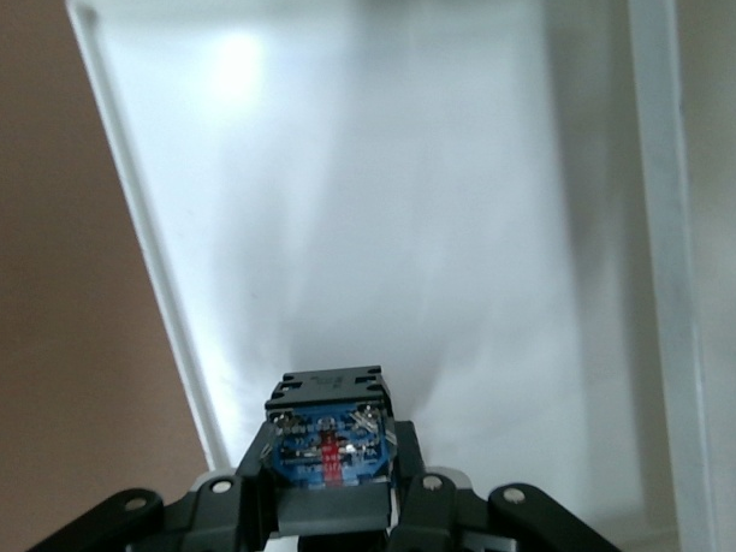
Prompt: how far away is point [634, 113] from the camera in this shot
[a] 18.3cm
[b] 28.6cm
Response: [a]

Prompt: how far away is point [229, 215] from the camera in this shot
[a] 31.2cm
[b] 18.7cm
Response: [b]

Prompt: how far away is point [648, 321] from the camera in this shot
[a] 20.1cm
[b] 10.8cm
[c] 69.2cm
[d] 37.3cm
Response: [a]

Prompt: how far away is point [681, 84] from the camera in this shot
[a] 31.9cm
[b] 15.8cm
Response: [b]

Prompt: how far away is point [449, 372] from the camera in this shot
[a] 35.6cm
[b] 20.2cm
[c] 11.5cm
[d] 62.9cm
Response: [b]

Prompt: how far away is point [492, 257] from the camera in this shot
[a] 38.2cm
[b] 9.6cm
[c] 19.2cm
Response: [c]

